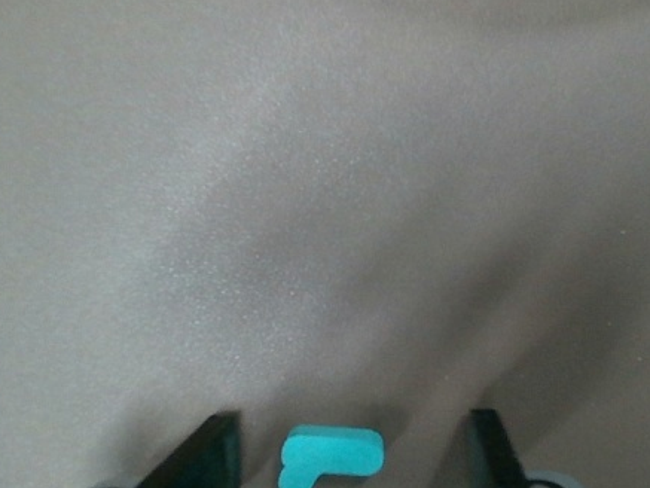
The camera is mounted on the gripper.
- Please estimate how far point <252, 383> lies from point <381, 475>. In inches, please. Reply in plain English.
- About 1.6 inches.
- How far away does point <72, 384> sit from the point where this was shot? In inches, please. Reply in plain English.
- Roughly 6.2 inches.
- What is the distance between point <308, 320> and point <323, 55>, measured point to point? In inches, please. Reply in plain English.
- Approximately 2.8 inches.
